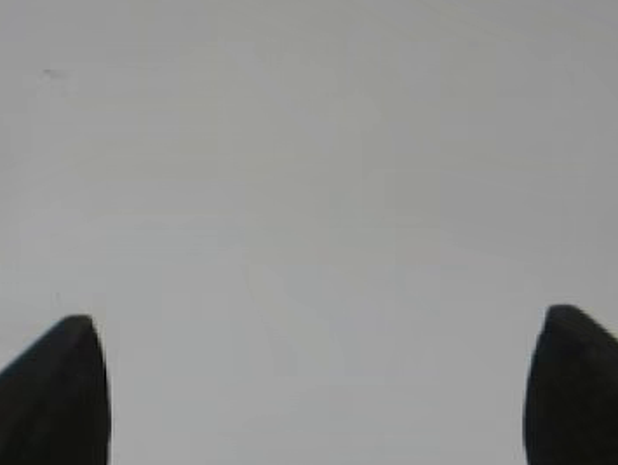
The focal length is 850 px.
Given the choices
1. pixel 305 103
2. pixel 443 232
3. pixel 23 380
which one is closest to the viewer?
pixel 23 380

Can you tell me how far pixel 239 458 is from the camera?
1.115 ft

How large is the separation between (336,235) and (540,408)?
0.284m

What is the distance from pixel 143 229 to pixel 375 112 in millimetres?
134

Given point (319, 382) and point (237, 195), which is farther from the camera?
point (237, 195)

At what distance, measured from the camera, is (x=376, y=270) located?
39.0 cm

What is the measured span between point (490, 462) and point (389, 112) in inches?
7.33

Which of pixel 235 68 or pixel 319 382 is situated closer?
pixel 319 382

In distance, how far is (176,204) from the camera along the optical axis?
0.405 m

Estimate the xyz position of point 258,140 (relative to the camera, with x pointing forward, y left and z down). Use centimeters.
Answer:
(42.9, 2.5, -4.6)

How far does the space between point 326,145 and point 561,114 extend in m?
0.127

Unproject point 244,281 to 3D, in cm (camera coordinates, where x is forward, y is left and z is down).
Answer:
(38.4, 2.9, 2.2)

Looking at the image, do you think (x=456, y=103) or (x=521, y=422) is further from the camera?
(x=456, y=103)

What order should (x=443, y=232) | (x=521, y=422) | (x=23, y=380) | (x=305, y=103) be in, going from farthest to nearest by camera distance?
(x=305, y=103)
(x=443, y=232)
(x=521, y=422)
(x=23, y=380)

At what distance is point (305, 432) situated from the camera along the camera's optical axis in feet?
1.137

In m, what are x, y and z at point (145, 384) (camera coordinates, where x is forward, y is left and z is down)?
(0.355, 0.067, 0.062)

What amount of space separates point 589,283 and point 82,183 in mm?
241

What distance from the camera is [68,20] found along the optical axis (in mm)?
469

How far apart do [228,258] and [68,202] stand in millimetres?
81

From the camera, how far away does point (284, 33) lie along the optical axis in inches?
18.55

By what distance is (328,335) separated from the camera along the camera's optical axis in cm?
37.1

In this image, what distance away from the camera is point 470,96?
0.451 meters

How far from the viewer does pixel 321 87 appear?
45.1cm
